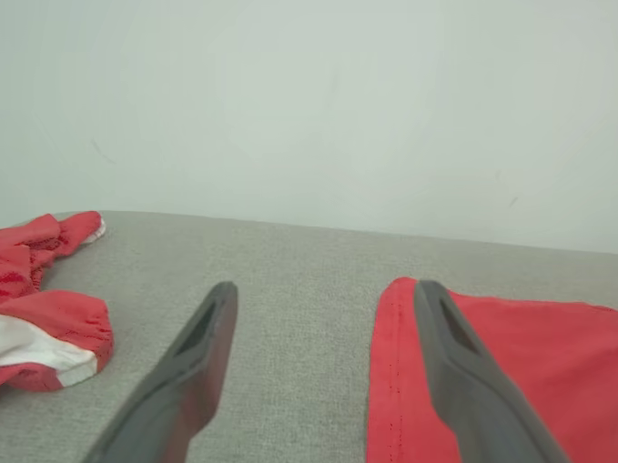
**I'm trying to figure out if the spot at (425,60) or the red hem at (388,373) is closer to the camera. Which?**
red hem at (388,373)

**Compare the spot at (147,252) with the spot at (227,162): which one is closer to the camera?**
spot at (147,252)

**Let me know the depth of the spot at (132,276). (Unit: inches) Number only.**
13.9

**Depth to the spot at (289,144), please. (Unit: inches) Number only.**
24.1

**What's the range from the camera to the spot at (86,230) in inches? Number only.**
16.0

